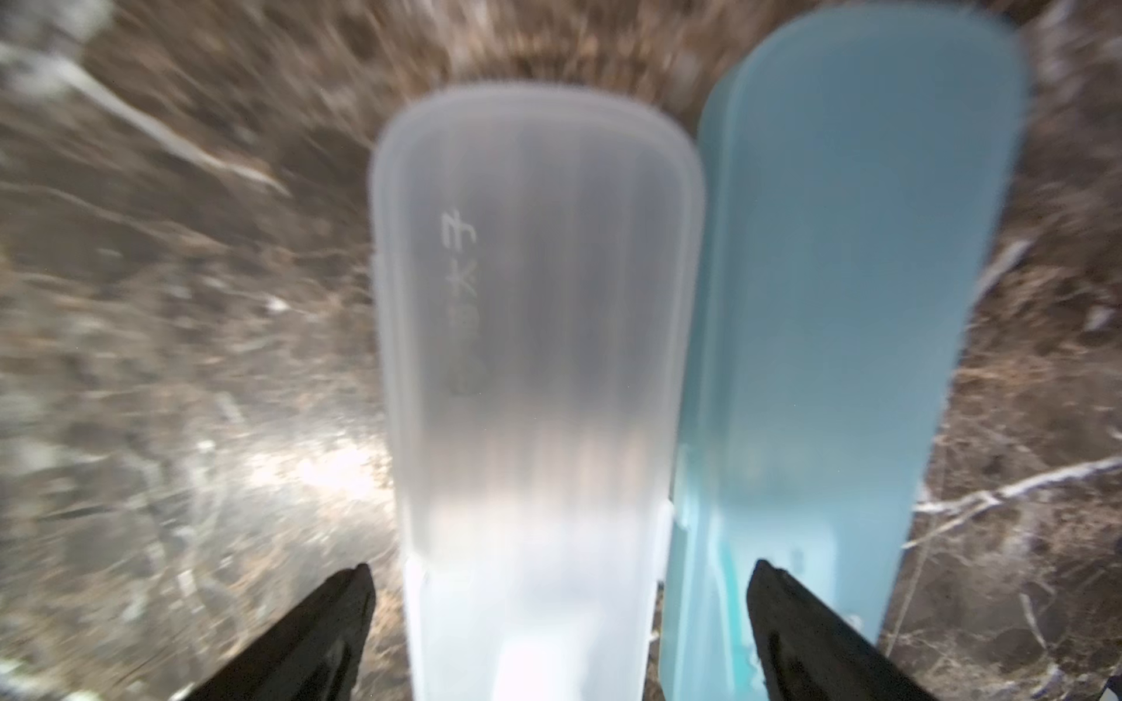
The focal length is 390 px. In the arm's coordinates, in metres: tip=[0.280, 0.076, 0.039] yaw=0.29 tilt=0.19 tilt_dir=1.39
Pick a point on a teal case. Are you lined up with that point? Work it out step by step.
Teal case: at (859, 139)
Spot straight below the gripper: (549, 499)
Gap right in the image ≈ 0.079 m
Gap up in the image ≈ 0.098 m
Image right, in the arm's axes = (cos(yaw), sin(yaw)) = (cos(0.29), sin(0.29)) = (0.958, 0.286)
Image up, in the arm's axes = (-sin(yaw), cos(yaw)) = (-0.286, 0.958)
Move = gap right × image right + gap up × image up = 0.079 × (0.958, 0.286) + 0.098 × (-0.286, 0.958) = (0.048, 0.116) m
Target = tip + move = (0.280, 0.076) + (0.048, 0.116) = (0.328, 0.192) m
Distance to move = √(0.048² + 0.116²) = 0.126 m
Lined up (within 0.02 m)? 0.126 ≥ 0.02, so no
